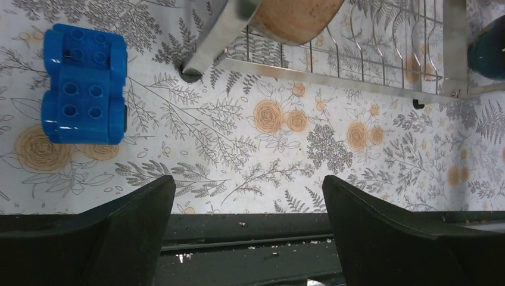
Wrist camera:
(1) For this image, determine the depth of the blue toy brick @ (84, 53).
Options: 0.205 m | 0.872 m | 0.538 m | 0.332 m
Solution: 0.205 m
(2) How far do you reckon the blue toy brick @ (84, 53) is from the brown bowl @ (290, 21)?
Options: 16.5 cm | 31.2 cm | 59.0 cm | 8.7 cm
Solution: 16.5 cm
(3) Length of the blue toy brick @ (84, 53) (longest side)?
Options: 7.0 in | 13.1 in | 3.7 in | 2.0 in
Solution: 3.7 in
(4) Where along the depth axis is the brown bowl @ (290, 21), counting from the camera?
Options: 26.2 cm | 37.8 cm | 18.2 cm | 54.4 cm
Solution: 18.2 cm
